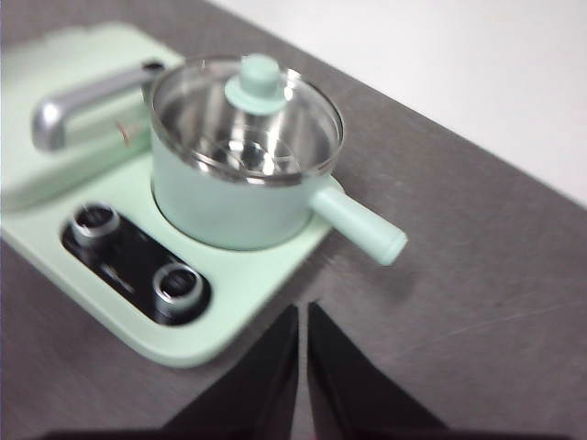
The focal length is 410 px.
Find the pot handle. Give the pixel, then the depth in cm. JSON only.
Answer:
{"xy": [359, 226], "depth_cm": 32.4}

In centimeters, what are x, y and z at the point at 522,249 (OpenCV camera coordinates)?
(28.5, 4.1, 53.5)

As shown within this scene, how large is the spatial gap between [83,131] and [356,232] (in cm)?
23.7

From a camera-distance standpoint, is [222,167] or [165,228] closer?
[222,167]

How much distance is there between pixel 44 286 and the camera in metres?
0.346

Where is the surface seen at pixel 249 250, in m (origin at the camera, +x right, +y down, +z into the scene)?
(-0.044, 0.028, 0.354)

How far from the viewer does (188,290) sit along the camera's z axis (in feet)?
0.974

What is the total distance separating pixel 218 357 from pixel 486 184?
1.523 feet

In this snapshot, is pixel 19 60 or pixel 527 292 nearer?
pixel 19 60

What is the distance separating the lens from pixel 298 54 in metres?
0.730

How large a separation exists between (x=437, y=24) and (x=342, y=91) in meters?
0.169

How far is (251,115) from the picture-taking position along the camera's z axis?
35.2 centimetres

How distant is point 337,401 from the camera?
0.243 feet

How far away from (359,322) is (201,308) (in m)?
0.165

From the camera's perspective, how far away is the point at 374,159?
0.582 metres

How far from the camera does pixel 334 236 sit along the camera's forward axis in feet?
1.531

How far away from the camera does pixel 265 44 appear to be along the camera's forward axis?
28.49 inches

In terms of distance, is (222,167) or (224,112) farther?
(224,112)
